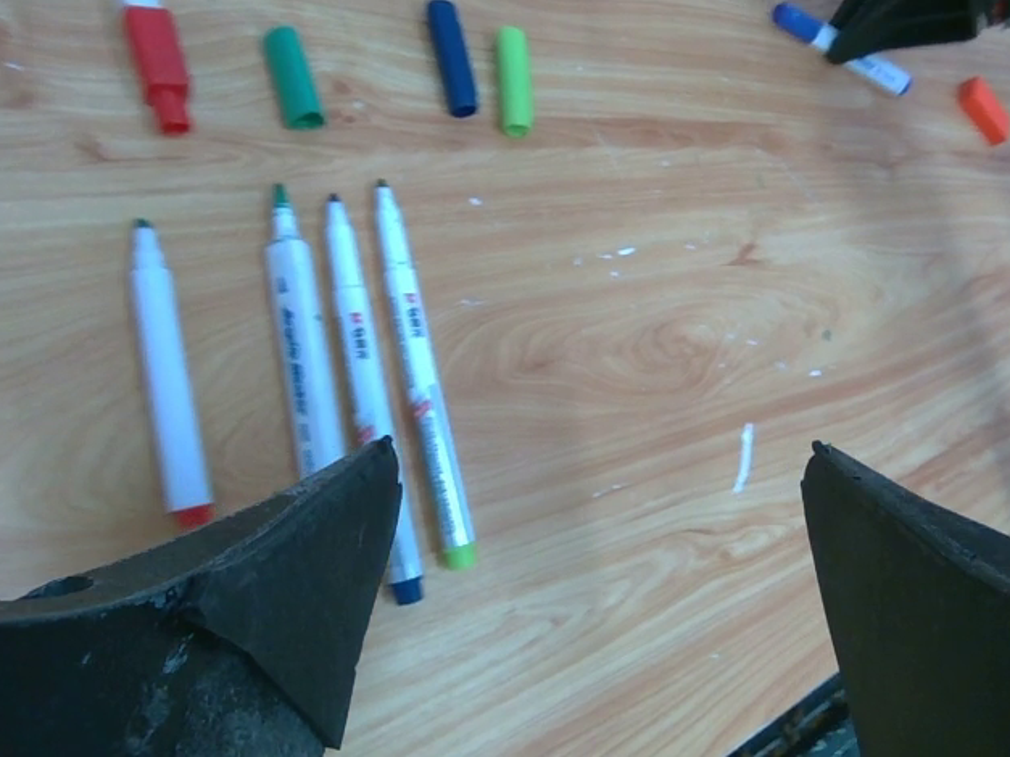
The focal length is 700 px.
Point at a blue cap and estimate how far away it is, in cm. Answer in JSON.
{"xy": [466, 111], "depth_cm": 26.1}
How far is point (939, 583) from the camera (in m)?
0.09
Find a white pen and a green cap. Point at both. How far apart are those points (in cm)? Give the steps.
White pen: pixel (181, 459), depth ≈ 18.5 cm
Green cap: pixel (285, 57), depth ≈ 22.0 cm
Offset in the image plane ≈ 12.4 cm
Depth offset = 22.0 − 18.5 = 3.5 cm
Distance = √(offset in the image plane² + depth offset²) = √(12.4² + 3.5²) = 12.9 cm
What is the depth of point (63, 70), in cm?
19.2
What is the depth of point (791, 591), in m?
0.32
